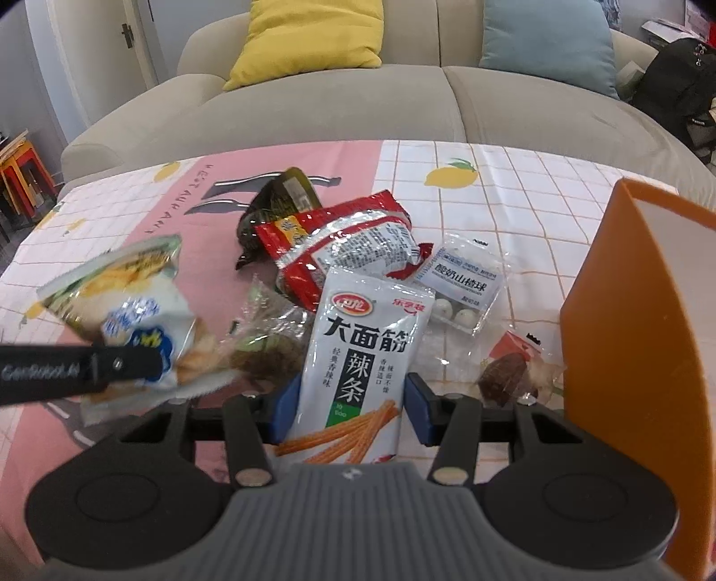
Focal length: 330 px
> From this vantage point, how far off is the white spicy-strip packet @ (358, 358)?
14.7 cm
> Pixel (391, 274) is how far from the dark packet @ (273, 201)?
12.2 cm
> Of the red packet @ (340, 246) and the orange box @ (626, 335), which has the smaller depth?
the orange box
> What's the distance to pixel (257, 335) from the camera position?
18.9 cm
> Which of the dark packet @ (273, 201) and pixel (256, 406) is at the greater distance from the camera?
the dark packet @ (273, 201)
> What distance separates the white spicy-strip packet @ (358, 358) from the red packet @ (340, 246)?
9.9 cm
